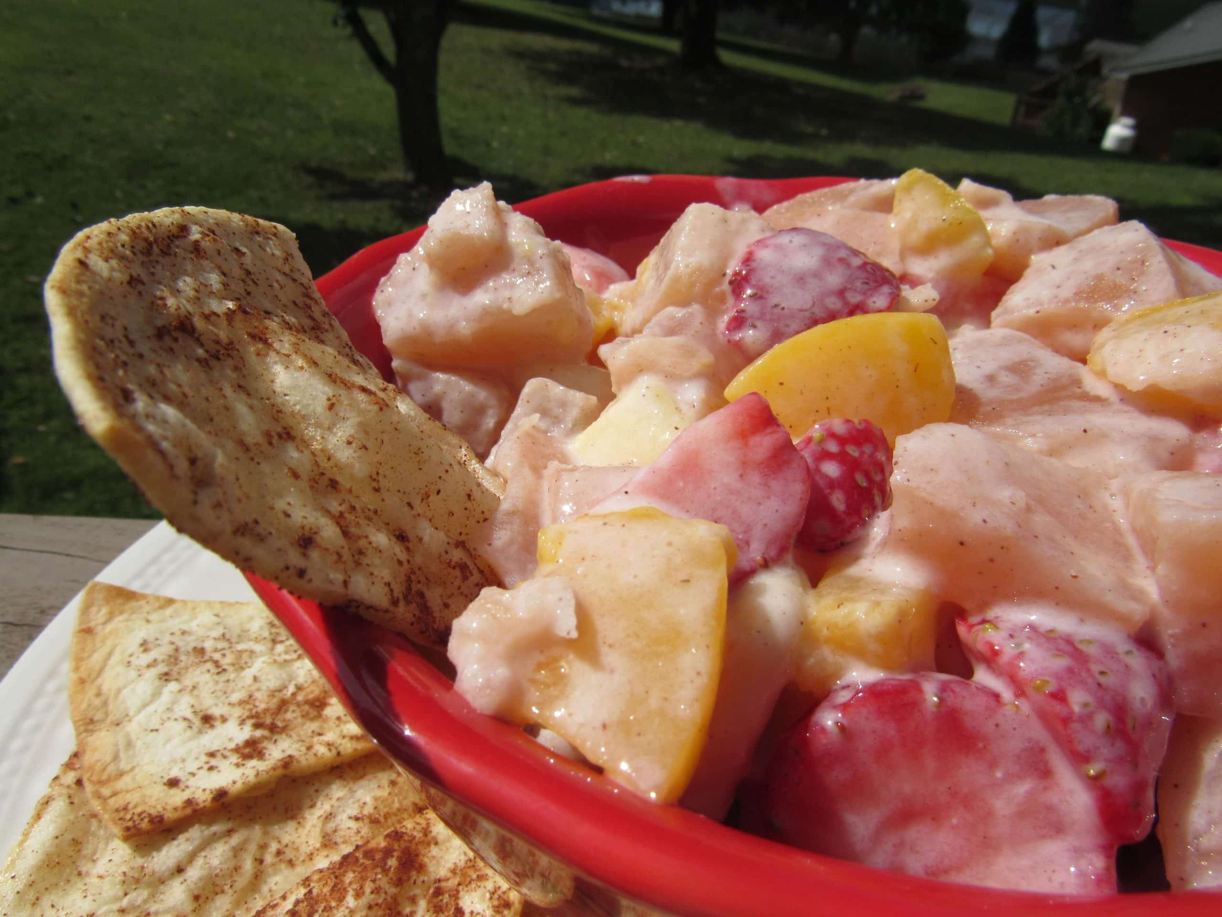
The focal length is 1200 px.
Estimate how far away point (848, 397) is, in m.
0.145
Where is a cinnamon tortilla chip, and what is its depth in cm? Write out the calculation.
Pixel: (265, 417)
Edges: (75, 237), (463, 604)
Size in pixels = sqrt((463 - 75)**2 + (604 - 237)**2) = 534 px
Actual size ~ 5.4 cm
Depth = focal length * actual size / size in pixels = 1200 * 5.4 / 534 = 12.1 cm
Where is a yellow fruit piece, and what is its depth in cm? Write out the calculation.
Pixel: (636, 643)
Edges: (631, 787), (643, 509)
Size in pixels = sqrt((643 - 631)**2 + (787 - 509)**2) = 278 px
Actual size ~ 2.6 cm
Depth = focal length * actual size / size in pixels = 1200 * 2.6 / 278 = 11.2 cm
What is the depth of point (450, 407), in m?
0.169
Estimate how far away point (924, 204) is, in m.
0.180
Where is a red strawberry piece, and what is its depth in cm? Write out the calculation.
Pixel: (935, 790)
Edges: (777, 753), (1115, 845)
Size in pixels = sqrt((1115 - 777)**2 + (845 - 753)**2) = 350 px
Actual size ~ 3.3 cm
Depth = focal length * actual size / size in pixels = 1200 * 3.3 / 350 = 11.3 cm
